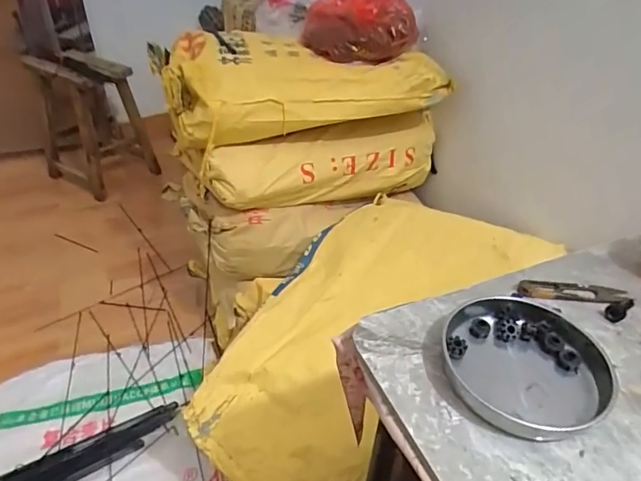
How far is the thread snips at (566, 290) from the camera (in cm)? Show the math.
Edge pixels: (516, 288), (631, 298)
True size ≈ 12.5 cm
Size in the image = √((631 − 516)² + (298 − 288)²) = 115 px
Focal length ≈ 470 px
Distance = focal length × true size / size in the image = 470 × 12.5 / 115 = 51.1 cm
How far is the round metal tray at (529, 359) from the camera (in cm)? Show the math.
Edge pixels: (444, 368), (613, 369)
True size ≈ 15.3 cm
Size in the image = √((613 − 444)² + (369 − 368)²) = 169 px
Distance = focal length × true size / size in the image = 470 × 15.3 / 169 = 42.6 cm
